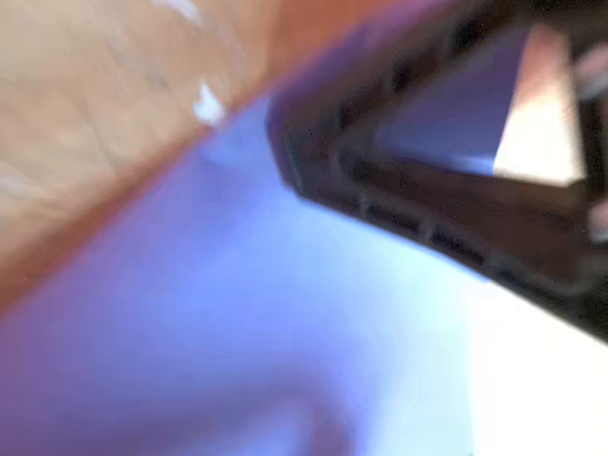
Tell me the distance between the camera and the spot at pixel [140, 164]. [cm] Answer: 11.1 centimetres
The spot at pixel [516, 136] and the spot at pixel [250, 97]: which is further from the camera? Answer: The spot at pixel [516, 136]
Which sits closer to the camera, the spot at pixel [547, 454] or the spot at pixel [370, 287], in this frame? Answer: The spot at pixel [370, 287]
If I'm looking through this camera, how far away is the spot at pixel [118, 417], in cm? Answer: 11.2 centimetres
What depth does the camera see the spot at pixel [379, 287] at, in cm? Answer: 12.7 centimetres
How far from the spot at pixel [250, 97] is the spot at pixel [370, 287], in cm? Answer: 4.7 centimetres
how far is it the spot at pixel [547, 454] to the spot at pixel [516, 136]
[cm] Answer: 9.0 centimetres
